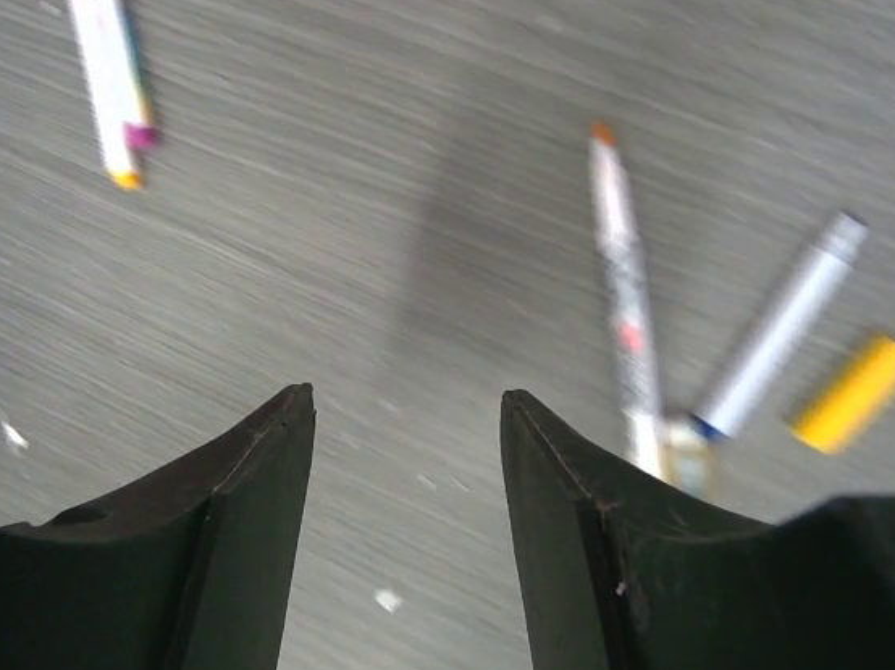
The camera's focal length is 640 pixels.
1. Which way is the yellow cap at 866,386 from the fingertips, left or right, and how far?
Right 14.6 centimetres
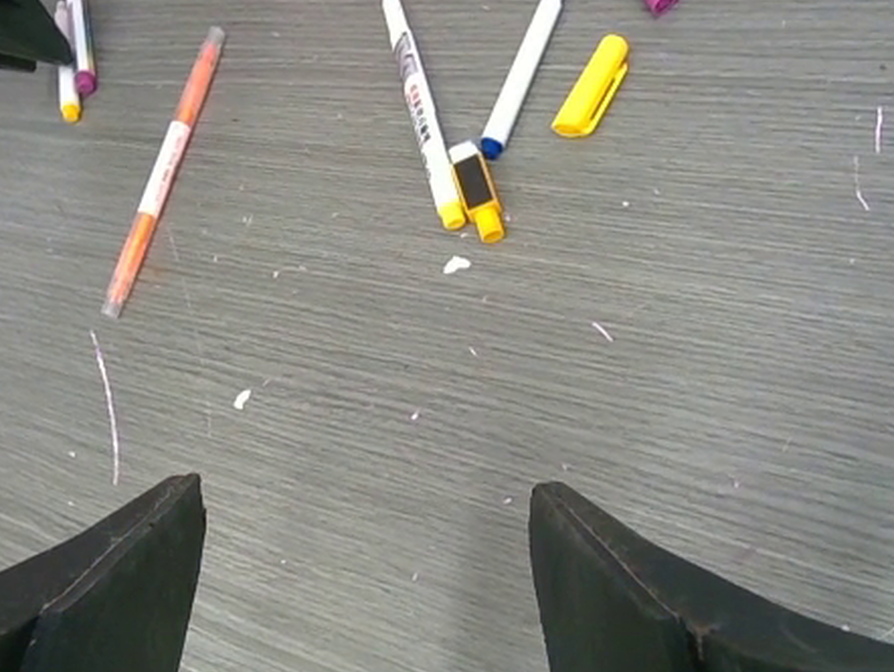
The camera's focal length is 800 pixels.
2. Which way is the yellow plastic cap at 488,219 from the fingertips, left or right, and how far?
Right 4.6 centimetres
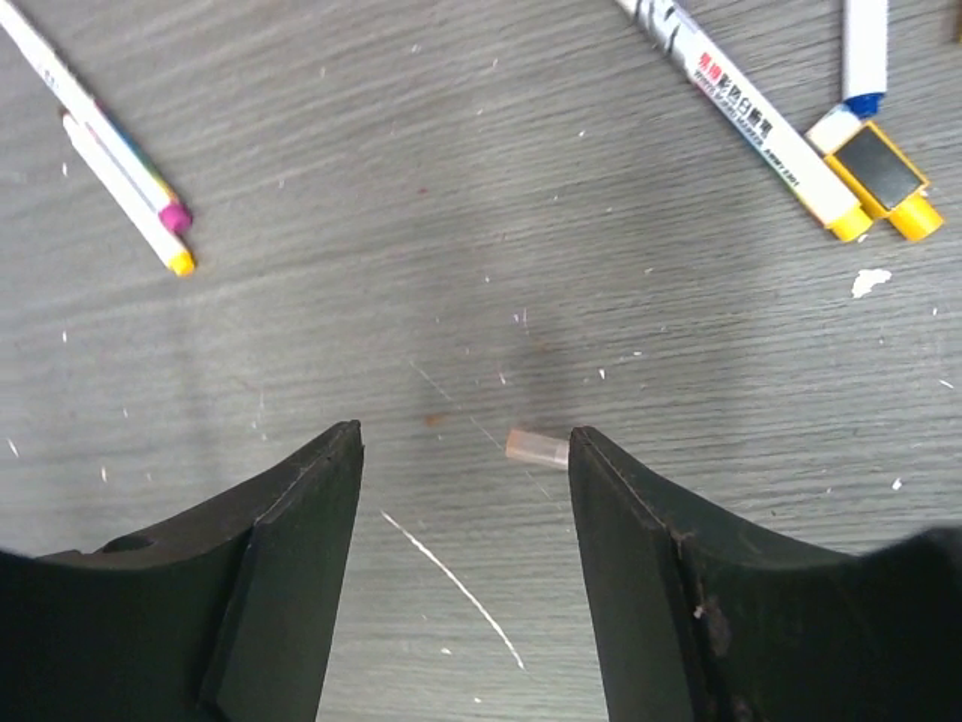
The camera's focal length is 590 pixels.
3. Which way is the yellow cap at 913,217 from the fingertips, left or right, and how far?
Right 12.3 centimetres
